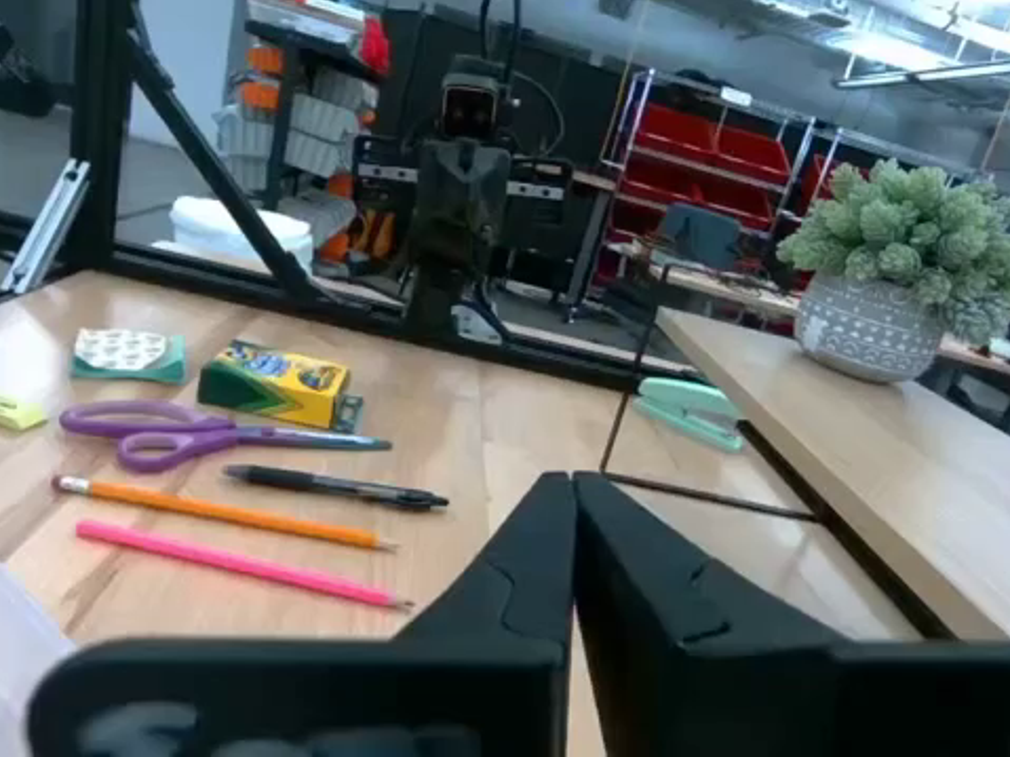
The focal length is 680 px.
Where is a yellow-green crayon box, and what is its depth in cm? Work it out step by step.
Location: (260, 380)
Edge pixels: (202, 368), (359, 401)
Span in the image = sqrt((359 - 202)**2 + (401 - 368)**2) = 160 px
Real span ~ 12.4 cm
Distance from the camera = focal length * real span / span in the image = 680 * 12.4 / 160 = 52.7 cm
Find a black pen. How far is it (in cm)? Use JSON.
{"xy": [266, 475], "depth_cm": 41.8}
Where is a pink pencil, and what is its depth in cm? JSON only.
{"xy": [102, 532], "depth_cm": 33.8}
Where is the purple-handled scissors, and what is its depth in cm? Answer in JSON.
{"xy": [152, 426], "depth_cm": 42.7}
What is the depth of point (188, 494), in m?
0.389
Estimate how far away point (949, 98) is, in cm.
444.5
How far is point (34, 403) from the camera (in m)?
0.436
